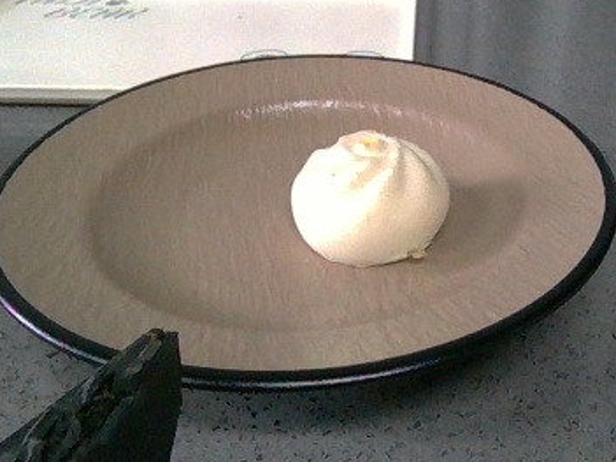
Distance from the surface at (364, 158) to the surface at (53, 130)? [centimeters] Just about 13.3 cm.
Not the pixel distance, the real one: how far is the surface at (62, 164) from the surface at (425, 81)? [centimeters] It comes to 16.3 cm.
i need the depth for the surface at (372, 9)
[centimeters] The depth is 58.3 cm.
